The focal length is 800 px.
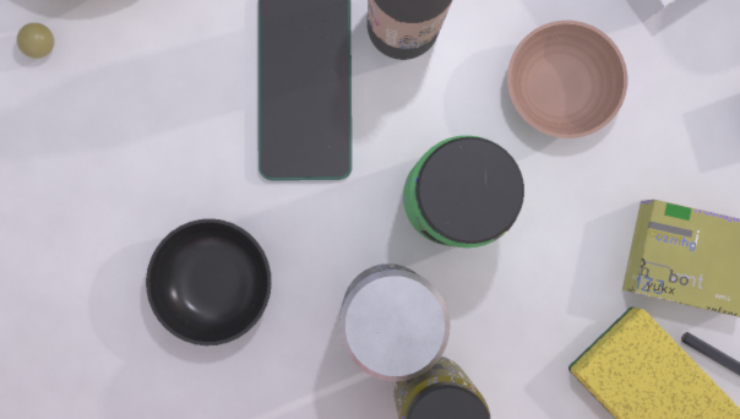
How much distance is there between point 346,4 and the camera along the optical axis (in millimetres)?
644

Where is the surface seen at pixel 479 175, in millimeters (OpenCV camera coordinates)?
(73, -23, 536)

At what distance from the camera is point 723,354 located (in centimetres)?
64.2

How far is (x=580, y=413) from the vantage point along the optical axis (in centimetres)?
64.6

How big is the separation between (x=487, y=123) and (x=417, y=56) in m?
0.078

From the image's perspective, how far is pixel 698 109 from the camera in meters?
0.654

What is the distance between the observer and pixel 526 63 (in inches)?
25.35

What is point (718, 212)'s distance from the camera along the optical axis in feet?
2.140

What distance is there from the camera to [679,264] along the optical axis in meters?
0.620

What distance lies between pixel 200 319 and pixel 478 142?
265mm

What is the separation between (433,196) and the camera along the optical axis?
535 millimetres

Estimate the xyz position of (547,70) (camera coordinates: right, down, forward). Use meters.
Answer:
(0.142, -0.112, 0.649)
